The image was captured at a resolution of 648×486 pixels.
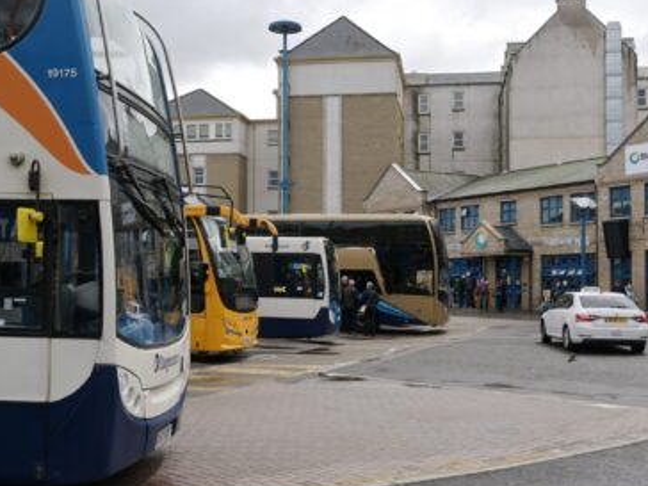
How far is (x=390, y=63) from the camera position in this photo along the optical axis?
2368 inches

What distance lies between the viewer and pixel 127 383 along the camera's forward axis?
6245 millimetres

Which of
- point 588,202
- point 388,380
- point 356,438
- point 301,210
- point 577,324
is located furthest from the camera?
point 301,210

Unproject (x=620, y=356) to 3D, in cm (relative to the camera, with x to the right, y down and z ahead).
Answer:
(670, 258, 2027)

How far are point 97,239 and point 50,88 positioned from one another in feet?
3.55

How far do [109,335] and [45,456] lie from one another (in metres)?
0.93

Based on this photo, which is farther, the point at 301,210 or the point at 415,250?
the point at 301,210

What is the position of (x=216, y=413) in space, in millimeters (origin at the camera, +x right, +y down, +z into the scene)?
(-1324, 2099, 10957)

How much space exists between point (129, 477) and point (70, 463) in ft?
4.52

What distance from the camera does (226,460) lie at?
8150 millimetres

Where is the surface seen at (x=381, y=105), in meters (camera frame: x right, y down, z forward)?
(3.84, -9.11, 60.01)

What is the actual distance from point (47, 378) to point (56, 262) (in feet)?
2.59

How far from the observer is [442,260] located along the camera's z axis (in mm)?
27619

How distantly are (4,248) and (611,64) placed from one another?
55.2m

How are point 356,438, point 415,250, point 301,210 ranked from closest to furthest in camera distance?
point 356,438
point 415,250
point 301,210

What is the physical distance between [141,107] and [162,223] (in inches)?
36.7

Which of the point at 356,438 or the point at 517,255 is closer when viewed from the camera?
the point at 356,438

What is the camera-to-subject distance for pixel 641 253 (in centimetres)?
3905

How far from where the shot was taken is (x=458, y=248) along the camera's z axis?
4964 centimetres

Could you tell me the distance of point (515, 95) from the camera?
57771mm

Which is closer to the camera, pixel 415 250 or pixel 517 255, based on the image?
pixel 415 250

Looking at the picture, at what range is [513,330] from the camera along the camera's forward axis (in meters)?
30.5

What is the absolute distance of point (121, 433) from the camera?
6180 mm
